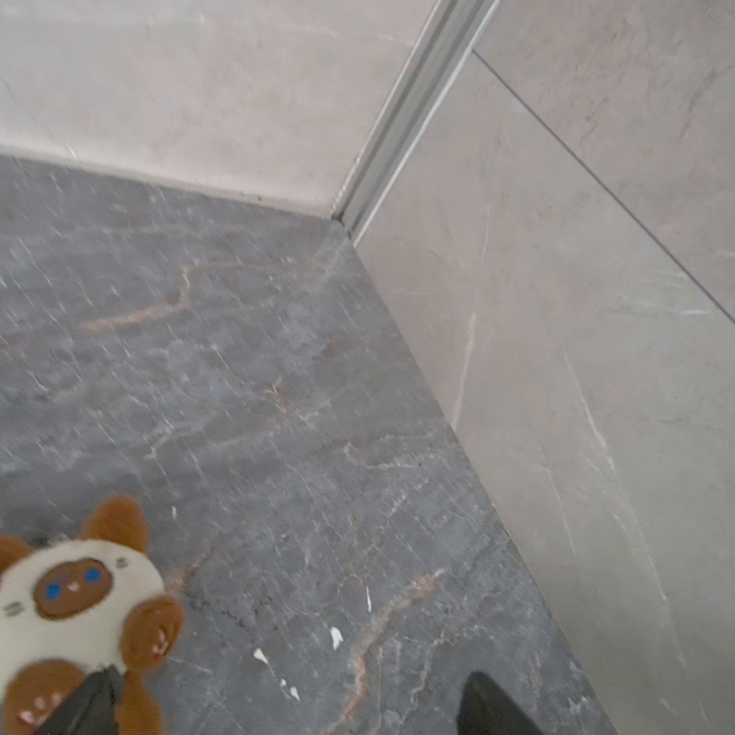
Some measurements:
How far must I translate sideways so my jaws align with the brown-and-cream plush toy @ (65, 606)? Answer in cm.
For the brown-and-cream plush toy @ (65, 606): 9.6 cm to the left.
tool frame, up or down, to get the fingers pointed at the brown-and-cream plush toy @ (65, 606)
In the gripper's own frame, pointing straight at the brown-and-cream plush toy @ (65, 606) requires the gripper to move down.
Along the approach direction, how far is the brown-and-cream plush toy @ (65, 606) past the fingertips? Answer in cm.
About 7.4 cm along the axis.
